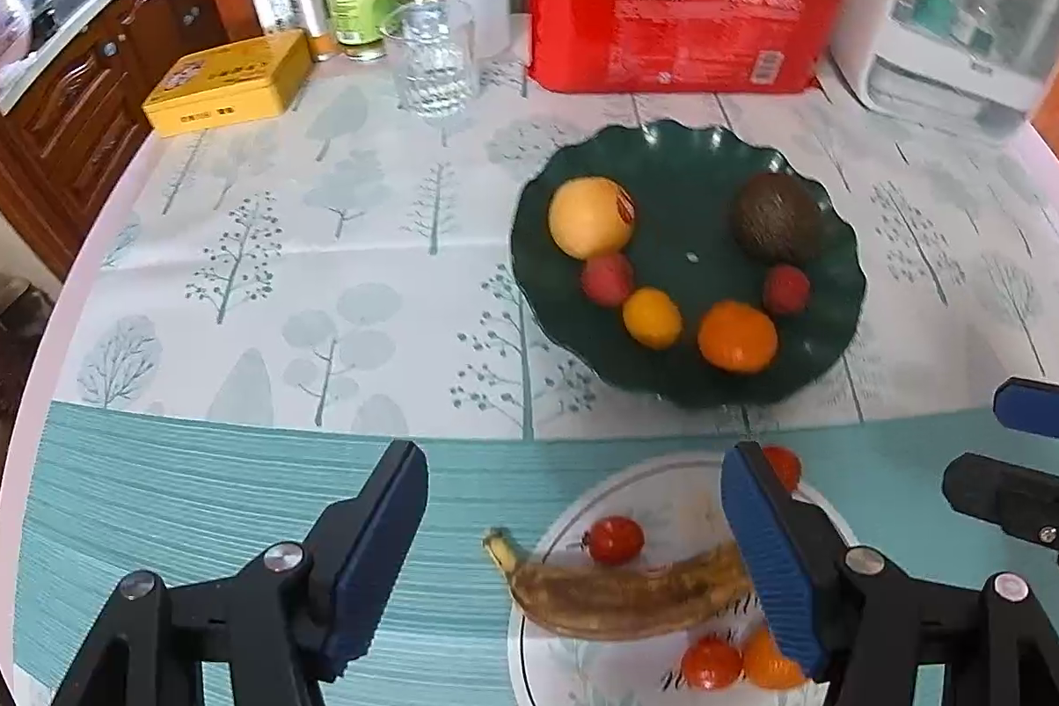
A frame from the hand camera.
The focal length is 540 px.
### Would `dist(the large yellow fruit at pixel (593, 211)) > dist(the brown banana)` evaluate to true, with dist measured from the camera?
Yes.

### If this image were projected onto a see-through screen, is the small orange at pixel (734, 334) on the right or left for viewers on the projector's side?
Right.

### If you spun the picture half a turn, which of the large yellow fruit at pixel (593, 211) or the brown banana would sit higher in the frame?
The brown banana.

